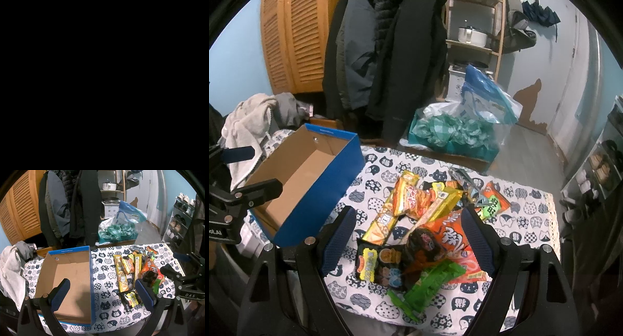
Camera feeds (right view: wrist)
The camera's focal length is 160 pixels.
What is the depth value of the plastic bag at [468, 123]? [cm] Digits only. 50.6
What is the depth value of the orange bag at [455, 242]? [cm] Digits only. 21.5
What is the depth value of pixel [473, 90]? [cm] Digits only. 43.7
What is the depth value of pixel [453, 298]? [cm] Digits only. 21.8
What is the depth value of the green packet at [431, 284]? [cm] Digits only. 19.8
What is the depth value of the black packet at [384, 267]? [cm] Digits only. 23.1
